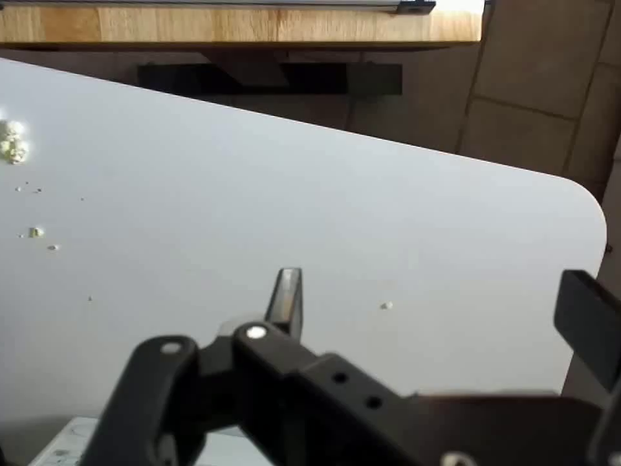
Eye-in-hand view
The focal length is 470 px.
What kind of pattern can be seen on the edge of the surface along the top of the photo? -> Wood grain
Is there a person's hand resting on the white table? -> No, there is no hand visible on the table.
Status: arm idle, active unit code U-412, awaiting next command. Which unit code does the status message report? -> U-412
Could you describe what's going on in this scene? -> A black gripper is held over a white tabletop with a rounded corner. Small pale crumbs are scattered on the table, mostly toward the left. Beyond it there is a wooden edge at the top and a dark tiled floor.
I want to know how far the spot at (559, 105) is from the point at (74, 439). Use a full sentence. -> Measured point to point, the spot at (559, 105) and the point at (74, 439) are 134.2 centimeters apart.
